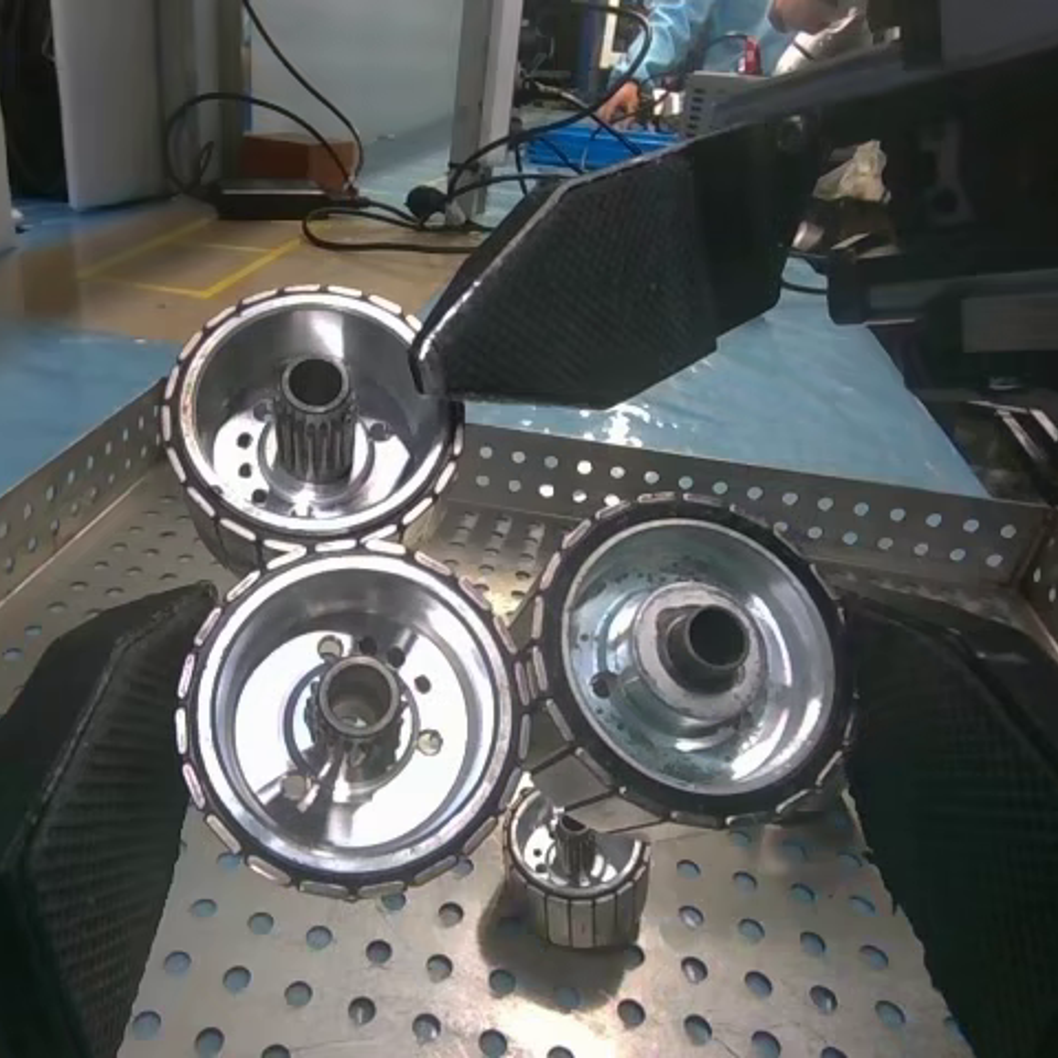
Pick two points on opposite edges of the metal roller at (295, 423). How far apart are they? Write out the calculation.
Actual size ~ 3.2 cm
Endpoints: (165, 446), (435, 400)
Size in pixels = sqrt((435 - 165)**2 + (446 - 400)**2) = 274 px
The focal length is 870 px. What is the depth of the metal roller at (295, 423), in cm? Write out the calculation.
Depth = focal length * actual size / size in pixels = 870 * 3.2 / 274 = 10.2 cm
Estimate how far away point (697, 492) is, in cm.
36.3
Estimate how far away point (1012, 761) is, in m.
0.066
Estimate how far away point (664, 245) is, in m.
0.110
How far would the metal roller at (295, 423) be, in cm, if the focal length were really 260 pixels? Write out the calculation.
Depth = focal length * actual size / size in pixels = 260 * 3.2 / 274 = 3.0 cm
